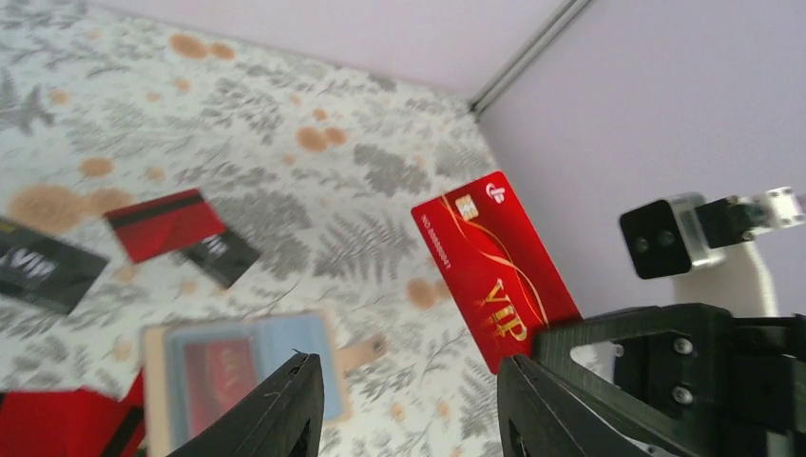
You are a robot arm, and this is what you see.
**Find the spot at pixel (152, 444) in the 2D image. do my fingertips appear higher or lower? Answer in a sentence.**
In the 2D image, the fingertips appear higher than the spot at pixel (152, 444).

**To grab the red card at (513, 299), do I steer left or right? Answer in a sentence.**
Horizontally, the red card at (513, 299) is offset from the gripper to the right.

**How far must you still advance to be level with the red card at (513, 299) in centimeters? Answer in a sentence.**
The remaining forward travel before the fingers are even with the red card at (513, 299) is 8.9 centimetres.

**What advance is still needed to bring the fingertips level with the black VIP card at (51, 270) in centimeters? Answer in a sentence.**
In the pointing direction, the distance still to close between the jaws and the black VIP card at (51, 270) is 18.8 centimetres.

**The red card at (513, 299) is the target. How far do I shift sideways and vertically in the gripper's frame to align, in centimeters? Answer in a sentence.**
It's 4.8 centimetres to the right and 4.0 centimetres down in the gripper's frame.

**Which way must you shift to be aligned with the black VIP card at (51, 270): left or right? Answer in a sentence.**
The lateral correction needed for the black VIP card at (51, 270) is to the left.

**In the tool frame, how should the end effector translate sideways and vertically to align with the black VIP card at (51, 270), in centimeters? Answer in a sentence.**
The gripper should go 27.0 centimetres to the left and 8.7 centimetres down.

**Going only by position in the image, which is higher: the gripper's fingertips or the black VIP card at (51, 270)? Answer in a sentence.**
In the image, the black VIP card at (51, 270) appears higher than the gripper's fingertips.

